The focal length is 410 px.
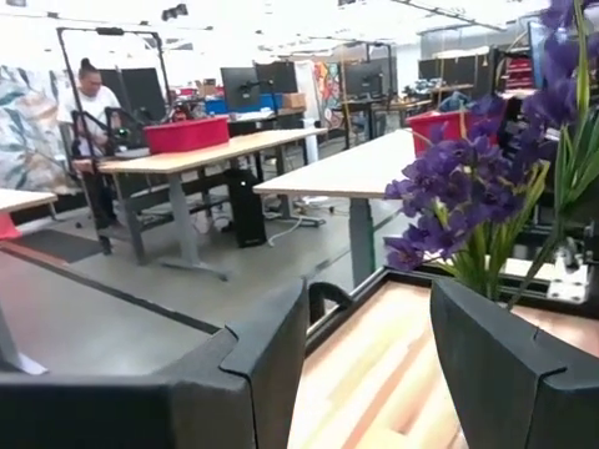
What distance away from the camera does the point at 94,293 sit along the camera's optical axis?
9.771 ft

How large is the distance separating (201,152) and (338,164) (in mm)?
1308

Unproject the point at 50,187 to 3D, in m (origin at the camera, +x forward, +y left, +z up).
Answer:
(5.092, 2.955, 0.438)

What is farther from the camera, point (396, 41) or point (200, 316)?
point (396, 41)

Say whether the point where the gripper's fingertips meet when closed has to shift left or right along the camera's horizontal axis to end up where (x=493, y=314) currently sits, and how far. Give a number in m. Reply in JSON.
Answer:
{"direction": "right", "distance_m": 0.019}

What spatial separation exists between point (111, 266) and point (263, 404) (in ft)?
12.188

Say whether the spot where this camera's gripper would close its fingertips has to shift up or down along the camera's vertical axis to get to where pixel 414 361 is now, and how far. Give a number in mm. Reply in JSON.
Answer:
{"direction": "down", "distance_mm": 172}

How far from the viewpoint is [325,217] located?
13.045ft

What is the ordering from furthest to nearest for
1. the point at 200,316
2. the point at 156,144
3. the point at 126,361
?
the point at 156,144 → the point at 200,316 → the point at 126,361

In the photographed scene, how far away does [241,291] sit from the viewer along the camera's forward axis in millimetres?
2712

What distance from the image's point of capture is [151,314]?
8.386ft

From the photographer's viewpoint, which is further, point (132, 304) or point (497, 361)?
point (132, 304)

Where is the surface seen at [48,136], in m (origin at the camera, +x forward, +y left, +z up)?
(5.022, 2.940, 1.033)

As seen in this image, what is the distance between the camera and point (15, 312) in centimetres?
285.9

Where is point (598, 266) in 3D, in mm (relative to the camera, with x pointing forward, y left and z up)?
(560, -446, -63)

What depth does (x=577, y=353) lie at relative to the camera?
62mm

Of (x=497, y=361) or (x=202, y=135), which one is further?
(x=202, y=135)

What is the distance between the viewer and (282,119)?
4.636 meters

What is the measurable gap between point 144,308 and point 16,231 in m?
3.086

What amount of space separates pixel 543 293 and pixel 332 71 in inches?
200.44

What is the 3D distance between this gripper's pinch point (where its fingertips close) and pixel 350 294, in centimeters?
59.9

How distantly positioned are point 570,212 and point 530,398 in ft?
0.753

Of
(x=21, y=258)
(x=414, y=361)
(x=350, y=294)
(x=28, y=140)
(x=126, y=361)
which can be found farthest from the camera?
(x=28, y=140)

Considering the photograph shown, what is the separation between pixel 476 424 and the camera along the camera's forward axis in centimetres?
7.7

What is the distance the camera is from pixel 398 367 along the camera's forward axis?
543mm

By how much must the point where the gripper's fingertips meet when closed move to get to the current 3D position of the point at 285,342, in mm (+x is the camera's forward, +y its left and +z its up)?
(-32, 23, -2)

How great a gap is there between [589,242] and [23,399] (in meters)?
0.671
